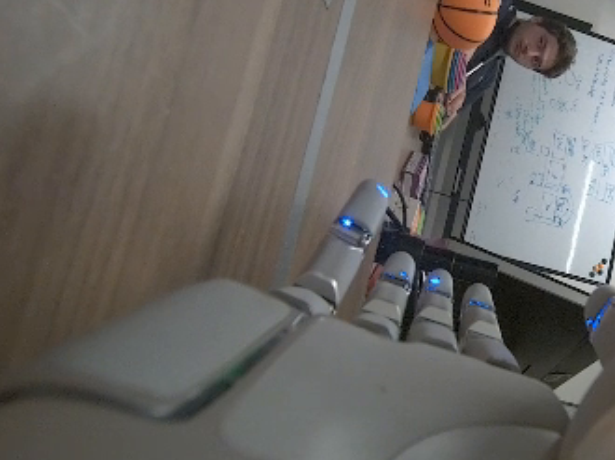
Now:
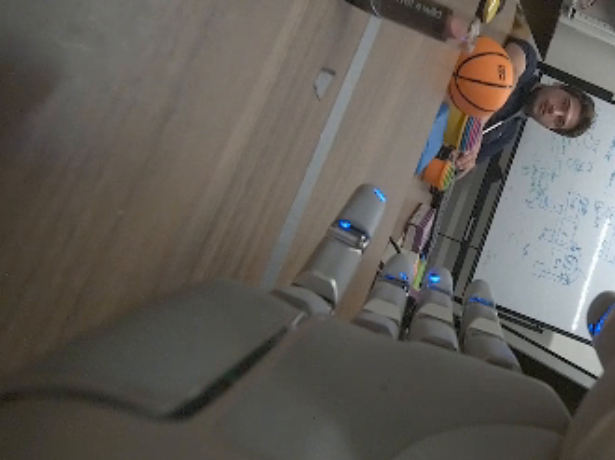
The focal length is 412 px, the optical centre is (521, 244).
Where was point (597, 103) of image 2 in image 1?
[576, 37]
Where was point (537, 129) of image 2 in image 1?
[517, 70]
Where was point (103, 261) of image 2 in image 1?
[158, 164]
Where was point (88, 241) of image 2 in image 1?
[143, 138]
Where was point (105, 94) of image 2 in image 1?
out of view
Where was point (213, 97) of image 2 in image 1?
out of view
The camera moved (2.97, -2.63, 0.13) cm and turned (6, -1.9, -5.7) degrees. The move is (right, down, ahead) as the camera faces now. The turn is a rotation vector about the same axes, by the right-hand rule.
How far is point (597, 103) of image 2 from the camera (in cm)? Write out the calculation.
Same point in image 1: (576, 37)
Lens distortion: small, but non-square pixels can throw off triangulation
Depth ≈ 209.3 cm
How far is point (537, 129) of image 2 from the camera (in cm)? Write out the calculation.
Same point in image 1: (517, 70)
Lens distortion: small, but non-square pixels can throw off triangulation
Depth ≈ 203.8 cm
